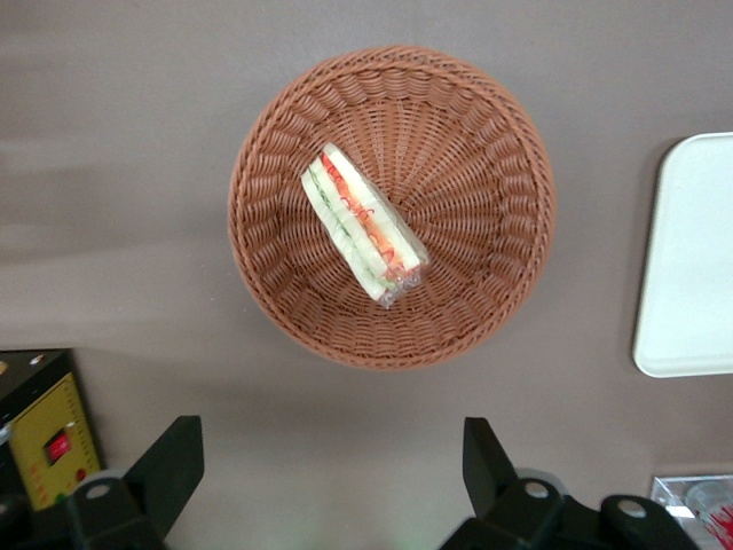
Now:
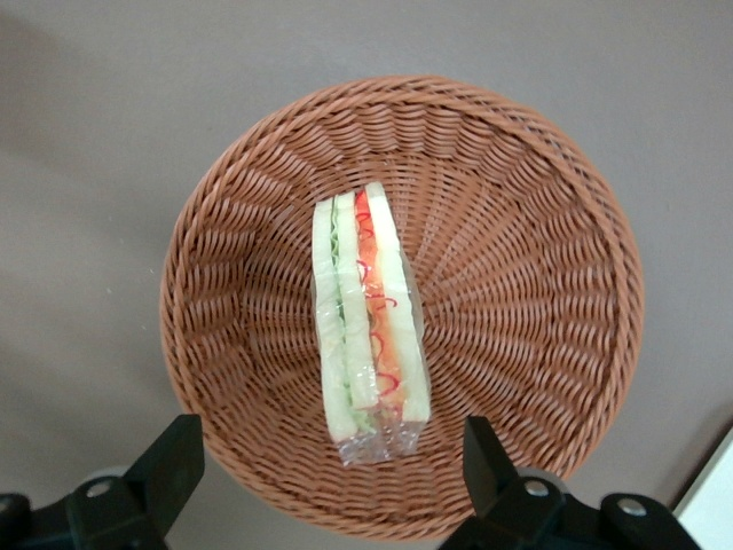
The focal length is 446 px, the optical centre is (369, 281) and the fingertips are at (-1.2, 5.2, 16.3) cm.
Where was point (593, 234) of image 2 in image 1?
[510, 132]
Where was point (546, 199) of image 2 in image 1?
[476, 115]
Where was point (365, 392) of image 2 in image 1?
[377, 266]
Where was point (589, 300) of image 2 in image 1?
[519, 178]
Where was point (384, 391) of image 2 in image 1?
[388, 260]
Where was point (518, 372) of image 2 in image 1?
[482, 242]
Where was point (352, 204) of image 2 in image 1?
[321, 165]
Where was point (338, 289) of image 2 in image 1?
[338, 220]
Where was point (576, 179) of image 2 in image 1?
[490, 96]
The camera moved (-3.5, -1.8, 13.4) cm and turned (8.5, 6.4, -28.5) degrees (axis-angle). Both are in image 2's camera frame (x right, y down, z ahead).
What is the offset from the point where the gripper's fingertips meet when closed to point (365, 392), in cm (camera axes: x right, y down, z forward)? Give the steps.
In image 1: (377, 266)
Lens distortion: small
With the camera's turn undone = (377, 266) rotated by (-8.5, -6.4, 28.5) degrees = (319, 323)
Disparity in y = 323 - 392 = -69 px
Pixels from centre = 323 - 281 = 42 px
Depth = (focal length · move down - pixels from centre · move ahead) / disparity = (446 · (-1.8) - 42 · 13.4) / (-69) = (-802.8 - 562.8) / (-69) = -1365.6 / (-69) = 19.8 cm
Right of the camera = (x - centre x) · depth / focal length = (365 - 369) · 19.8 / 446 = -0.2 cm
Down from the camera = (y - centre y) · depth / focal length = (392 - 281) · 19.8 / 446 = 4.9 cm
Offset = (right, down, depth) - fingertips = (-0.2, 4.9, 19.8) - (-1.2, 5.2, 16.3) = (1.0, -0.3, 3.5) cm
Would closing now pinch that exact spot? no
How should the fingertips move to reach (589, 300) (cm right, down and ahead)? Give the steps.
In image 1: (519, 178)
Lens distortion: small
With the camera's turn undone = (519, 178) rotated by (-8.5, -6.4, 28.5) degrees = (479, 313)
Disparity in x = 479 - 589 = -110 px
Pixels from centre = 479 - 369 = 110 px
Depth = (focal length · move right - pixels from centre · move ahead) / disparity = (446 · (-3.5) - 110 · 13.4) / (-110) = (-1561 - 1474) / (-110) = -3035 / (-110) = 27.6 cm
Right of the camera = (x - centre x) · depth / focal length = (589 - 369) · 27.6 / 446 = 13.6 cm
Down from the camera = (y - centre y) · depth / focal length = (300 - 281) · 27.6 / 446 = 1.2 cm
Offset = (right, down, depth) - fingertips = (13.6, 1.2, 27.6) - (-1.2, 5.2, 16.3) = (14.8, -4.0, 11.3) cm
Would closing now pinch that exact spot? no
